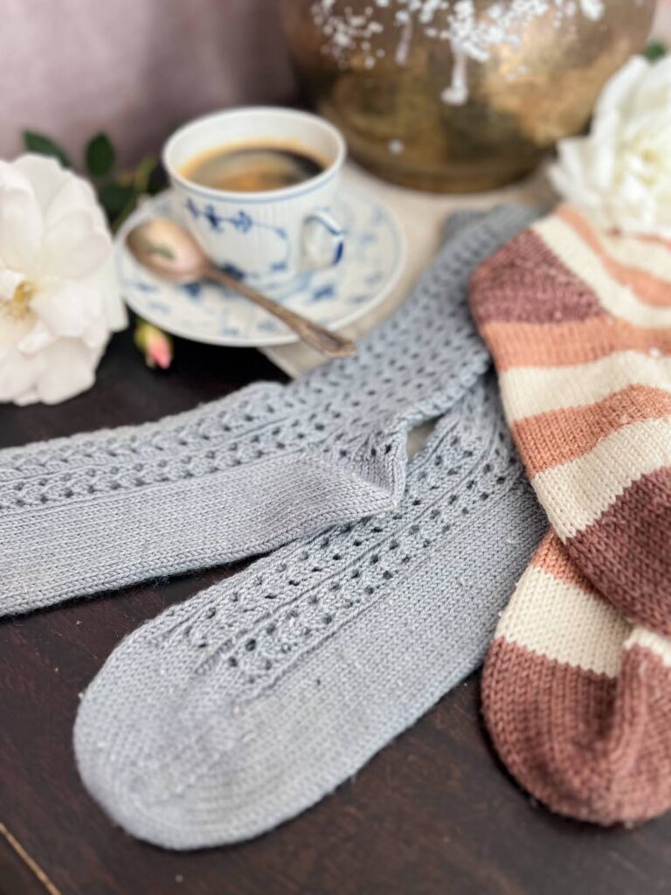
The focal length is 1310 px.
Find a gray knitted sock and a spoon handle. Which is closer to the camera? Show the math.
Gray knitted sock: pixel (310, 651), depth ≈ 46.1 cm
Spoon handle: pixel (290, 318), depth ≈ 56.5 cm
Depths: 46.1 < 56.5
Closer to the camera: gray knitted sock
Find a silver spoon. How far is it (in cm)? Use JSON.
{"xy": [196, 266], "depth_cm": 59.5}
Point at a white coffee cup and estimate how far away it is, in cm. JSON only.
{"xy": [265, 214], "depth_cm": 56.5}
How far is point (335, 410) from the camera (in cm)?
53.5
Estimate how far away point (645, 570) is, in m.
0.46
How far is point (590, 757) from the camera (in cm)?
42.6
